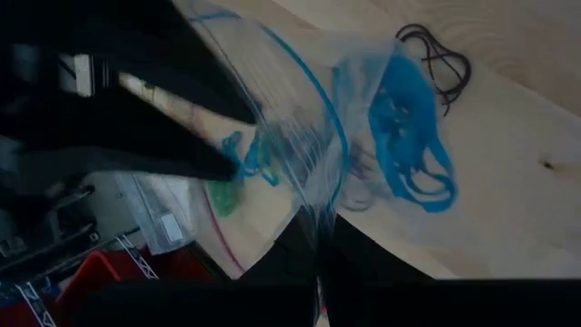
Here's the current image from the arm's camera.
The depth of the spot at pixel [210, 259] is 589 millimeters.
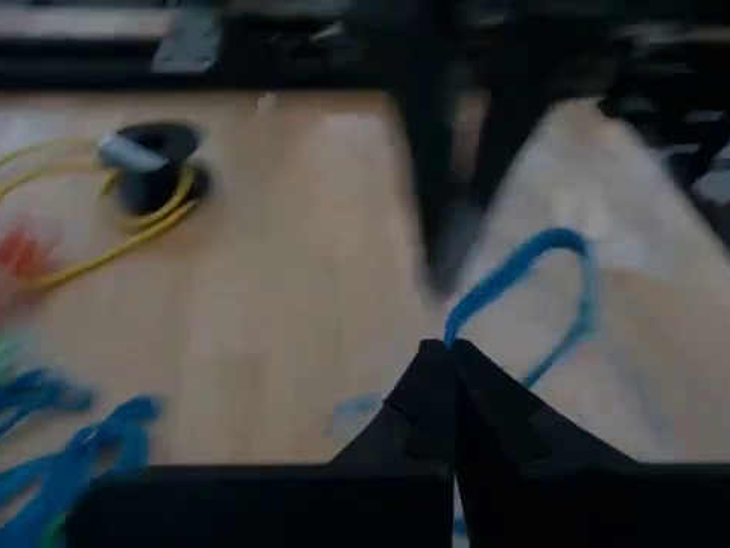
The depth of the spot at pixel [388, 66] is 128 millimeters.
